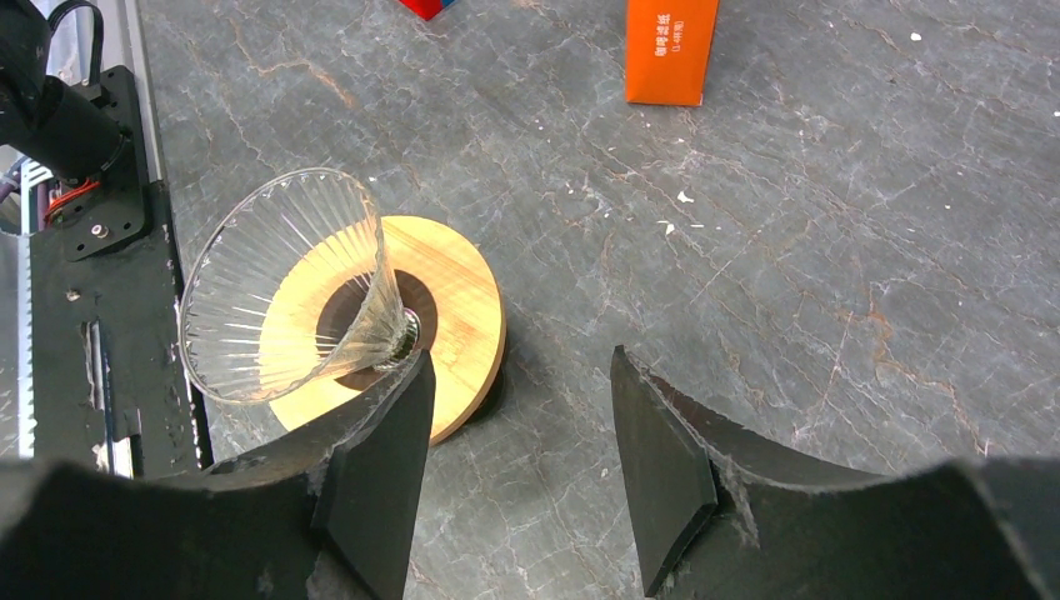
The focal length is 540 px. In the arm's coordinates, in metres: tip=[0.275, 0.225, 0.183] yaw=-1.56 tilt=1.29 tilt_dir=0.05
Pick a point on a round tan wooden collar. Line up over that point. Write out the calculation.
Round tan wooden collar: at (446, 284)
Where the gripper would land: (571, 448)
Offset right in the image ≈ -0.049 m
Offset up in the image ≈ 0.064 m
Image right, in the arm's axes = (cos(yaw), sin(yaw)) = (cos(-1.56), sin(-1.56)) = (0.011, -1.000)
Image up, in the arm's axes = (-sin(yaw), cos(yaw)) = (1.000, 0.011)
Move = offset right * image right + offset up * image up = -0.049 * (0.011, -1.000) + 0.064 * (1.000, 0.011) = (0.063, 0.050) m
Goal = tip + move = (0.275, 0.225) + (0.063, 0.050) = (0.338, 0.275) m
Length of the move = sqrt(0.063^2 + 0.050^2) = 0.080 m
Lined up before the move (within 0.02 m)? 0.080 >= 0.02, so no
